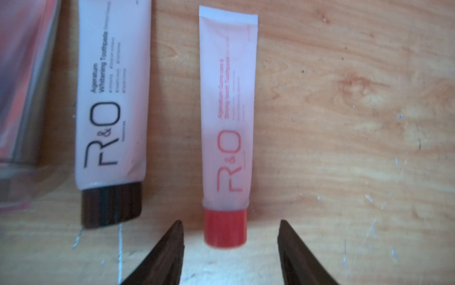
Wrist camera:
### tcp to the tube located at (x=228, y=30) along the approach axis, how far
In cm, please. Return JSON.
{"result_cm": 8.8}

